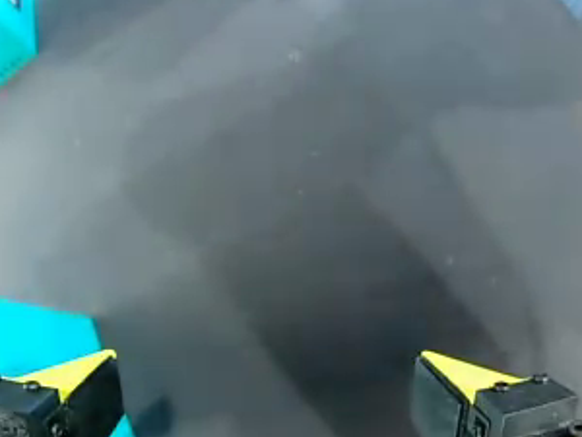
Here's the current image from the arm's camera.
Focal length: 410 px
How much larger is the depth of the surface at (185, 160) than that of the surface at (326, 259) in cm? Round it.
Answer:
5
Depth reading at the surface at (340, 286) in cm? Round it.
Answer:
33
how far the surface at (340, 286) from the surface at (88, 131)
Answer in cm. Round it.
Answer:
33
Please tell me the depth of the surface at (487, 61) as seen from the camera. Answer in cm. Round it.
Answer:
37
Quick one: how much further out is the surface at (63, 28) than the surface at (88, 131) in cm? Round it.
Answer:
8
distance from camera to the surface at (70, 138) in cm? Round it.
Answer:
43
